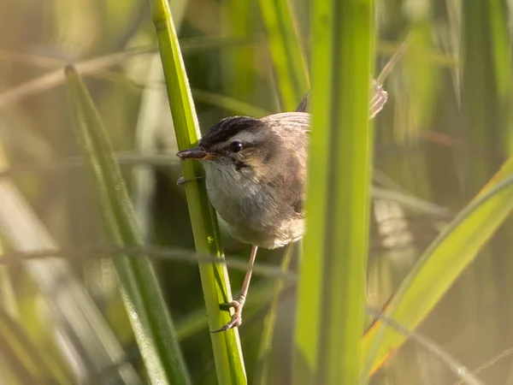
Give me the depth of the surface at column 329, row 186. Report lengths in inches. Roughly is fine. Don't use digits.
ten inches

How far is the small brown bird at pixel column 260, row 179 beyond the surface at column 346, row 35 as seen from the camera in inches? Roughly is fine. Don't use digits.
four inches

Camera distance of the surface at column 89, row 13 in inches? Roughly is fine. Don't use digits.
seventeen inches

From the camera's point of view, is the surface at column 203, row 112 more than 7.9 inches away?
yes

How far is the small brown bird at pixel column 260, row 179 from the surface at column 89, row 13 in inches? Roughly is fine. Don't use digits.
five inches

